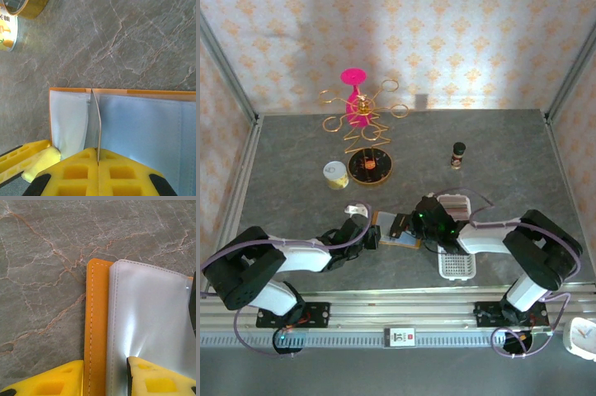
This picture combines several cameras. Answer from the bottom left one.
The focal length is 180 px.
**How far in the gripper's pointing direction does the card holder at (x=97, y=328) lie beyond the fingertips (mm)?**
Around 14mm to go.

